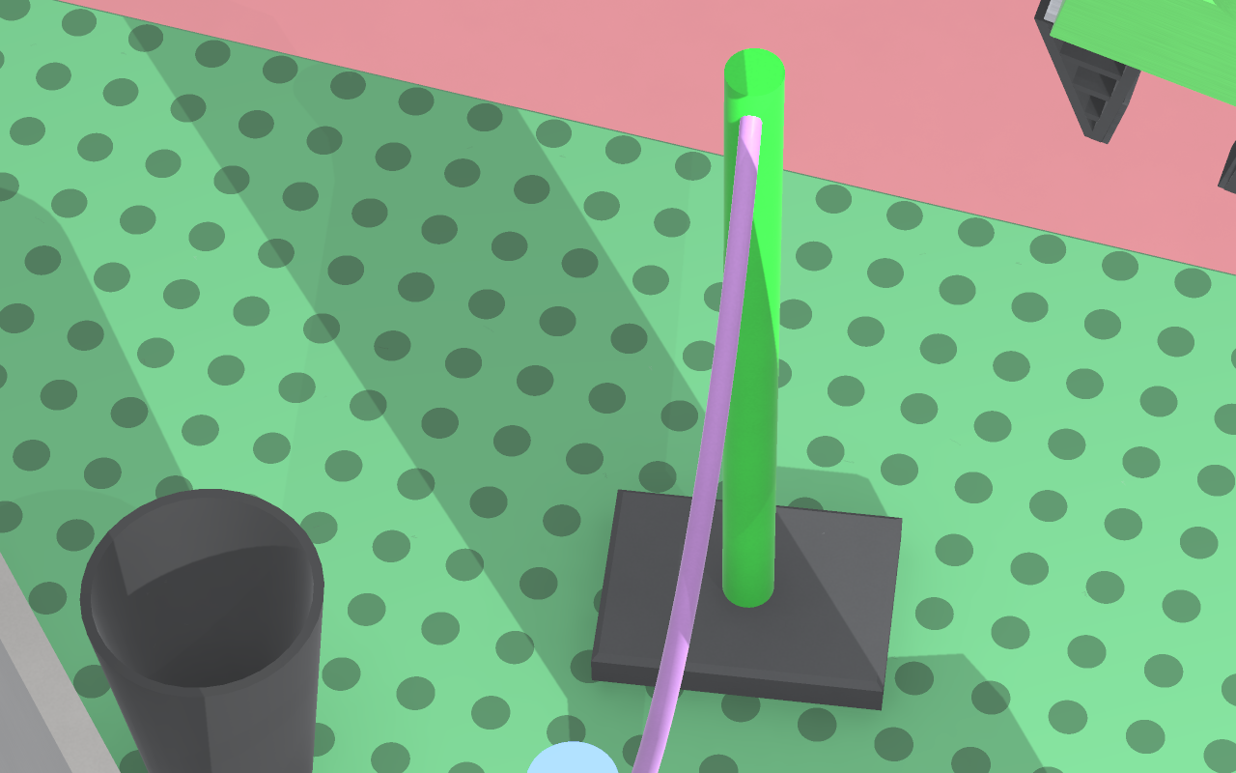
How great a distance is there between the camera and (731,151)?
116.6 cm

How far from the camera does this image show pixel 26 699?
1.108 meters

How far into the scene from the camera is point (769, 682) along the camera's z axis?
4.386 ft

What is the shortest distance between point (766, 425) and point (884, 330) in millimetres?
161

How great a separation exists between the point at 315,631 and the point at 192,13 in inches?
55.19

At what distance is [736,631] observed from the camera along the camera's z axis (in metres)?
1.343

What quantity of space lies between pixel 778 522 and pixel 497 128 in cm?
18.5

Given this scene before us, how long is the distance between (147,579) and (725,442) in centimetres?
17.0

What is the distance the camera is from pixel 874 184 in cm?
253.9

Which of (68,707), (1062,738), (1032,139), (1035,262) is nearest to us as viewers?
(68,707)

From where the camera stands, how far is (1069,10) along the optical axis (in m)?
1.142

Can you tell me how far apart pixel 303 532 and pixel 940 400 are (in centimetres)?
23.7

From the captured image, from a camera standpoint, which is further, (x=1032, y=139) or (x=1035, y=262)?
(x=1032, y=139)

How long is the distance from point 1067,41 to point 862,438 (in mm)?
264

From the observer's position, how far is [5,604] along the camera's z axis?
3.648 ft

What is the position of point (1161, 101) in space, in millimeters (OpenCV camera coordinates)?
(309, -162, 2568)

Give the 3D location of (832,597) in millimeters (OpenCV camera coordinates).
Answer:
(64, 63, 1349)

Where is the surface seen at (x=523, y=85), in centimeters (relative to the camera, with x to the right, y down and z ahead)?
(-5.4, -17.2, 258.2)

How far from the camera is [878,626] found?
52.88 inches

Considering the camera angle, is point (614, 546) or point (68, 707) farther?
point (614, 546)

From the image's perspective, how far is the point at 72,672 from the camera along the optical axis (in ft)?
4.450

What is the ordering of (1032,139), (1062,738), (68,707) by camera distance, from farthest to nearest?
(1032,139) → (1062,738) → (68,707)
